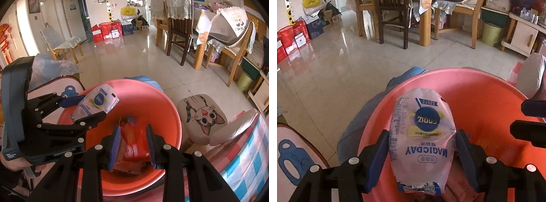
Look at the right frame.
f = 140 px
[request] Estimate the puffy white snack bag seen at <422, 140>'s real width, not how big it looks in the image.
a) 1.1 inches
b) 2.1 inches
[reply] b) 2.1 inches
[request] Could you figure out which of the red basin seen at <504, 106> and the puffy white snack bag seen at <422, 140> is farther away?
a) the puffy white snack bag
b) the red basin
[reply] b) the red basin
